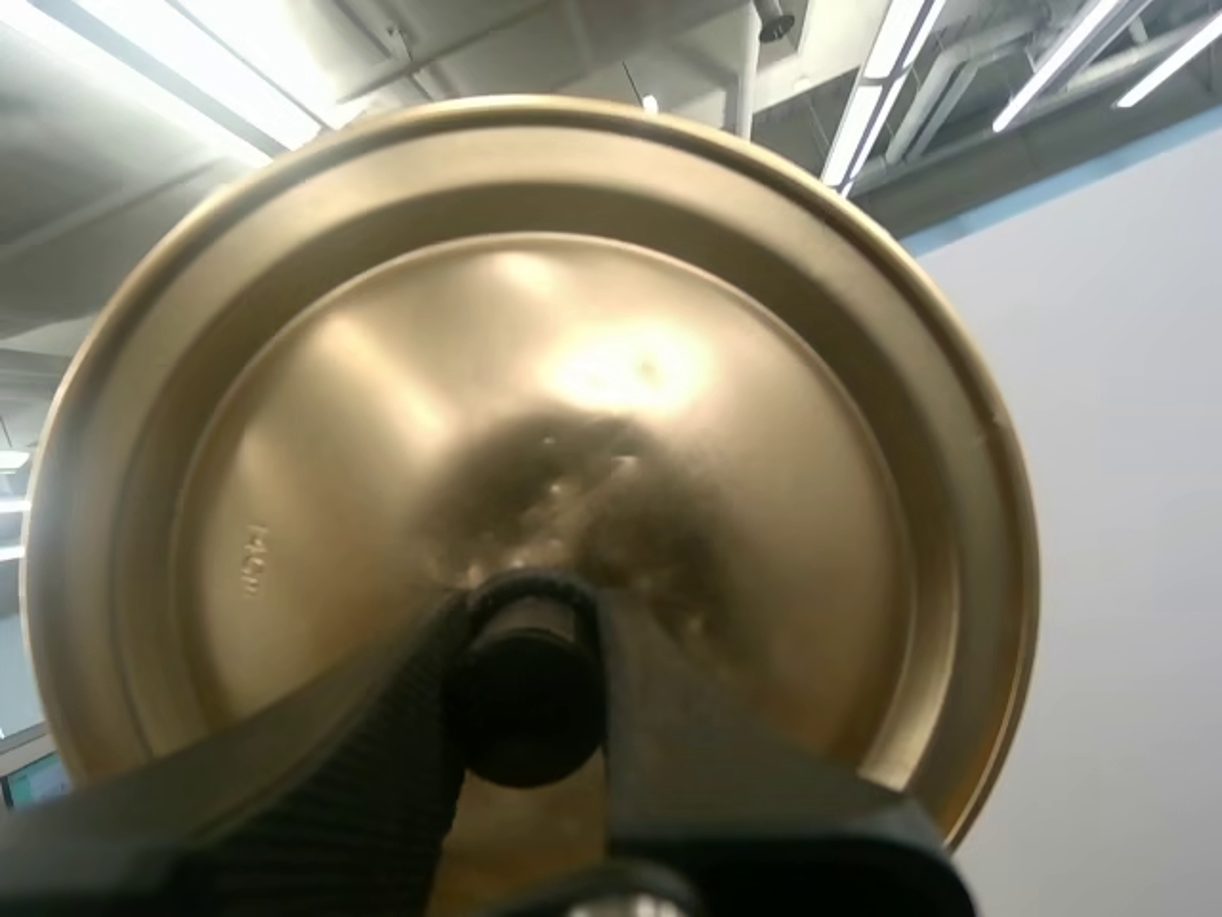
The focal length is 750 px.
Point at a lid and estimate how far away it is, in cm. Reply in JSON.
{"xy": [478, 339], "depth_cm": 13.4}
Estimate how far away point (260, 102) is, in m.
1.74
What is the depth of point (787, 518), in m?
0.14
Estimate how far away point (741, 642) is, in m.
0.14
